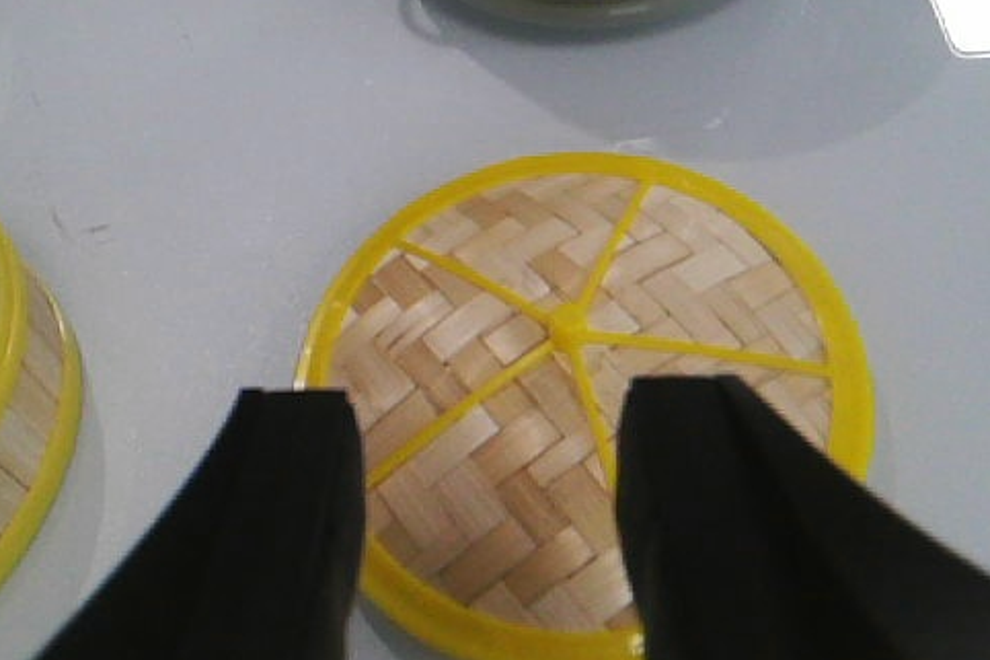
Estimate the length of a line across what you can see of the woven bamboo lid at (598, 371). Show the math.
Real size ≈ 22.1 cm
Edge pixels: (365, 591), (766, 215)
Size in pixels = sqrt((766 - 365)^2 + (591 - 215)^2) = 550 px
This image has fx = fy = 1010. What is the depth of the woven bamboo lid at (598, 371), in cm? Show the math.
Depth = focal length * real size / size in pixels = 1010 * 22.1 / 550 = 40.6 cm
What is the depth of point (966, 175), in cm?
45.8
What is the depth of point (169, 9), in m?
0.601
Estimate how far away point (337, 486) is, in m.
0.095
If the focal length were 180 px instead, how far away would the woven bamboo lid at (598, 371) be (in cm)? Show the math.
Depth = focal length * real size / size in pixels = 180 * 22.1 / 550 = 7.2 cm
